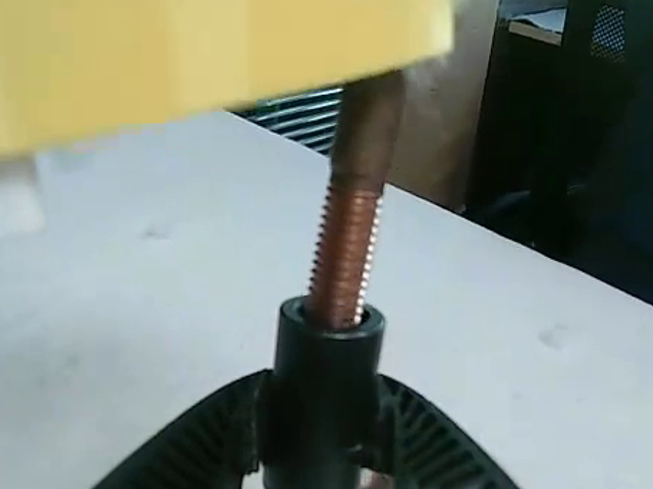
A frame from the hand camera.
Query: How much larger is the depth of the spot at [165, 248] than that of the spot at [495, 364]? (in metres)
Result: 0.052 metres behind.
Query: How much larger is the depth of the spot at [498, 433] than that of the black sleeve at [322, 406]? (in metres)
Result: 0.190 metres behind.
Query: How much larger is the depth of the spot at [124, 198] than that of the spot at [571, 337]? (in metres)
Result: 0.063 metres behind.
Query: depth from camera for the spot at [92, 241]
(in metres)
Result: Roughly 0.390 metres.
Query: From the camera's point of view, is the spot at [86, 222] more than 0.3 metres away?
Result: yes
